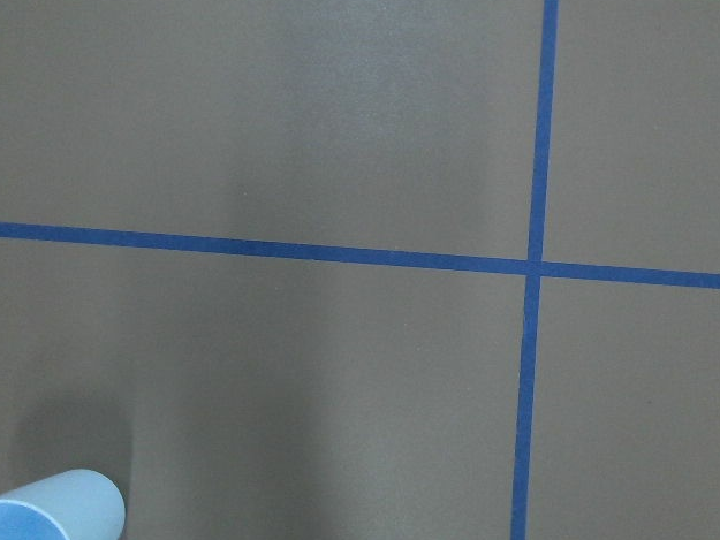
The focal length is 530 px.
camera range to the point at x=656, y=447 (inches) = 14
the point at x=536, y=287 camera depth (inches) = 14
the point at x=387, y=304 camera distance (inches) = 14
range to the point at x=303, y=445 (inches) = 14
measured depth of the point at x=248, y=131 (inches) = 14
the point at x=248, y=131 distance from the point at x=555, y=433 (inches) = 11
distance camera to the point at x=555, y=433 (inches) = 14
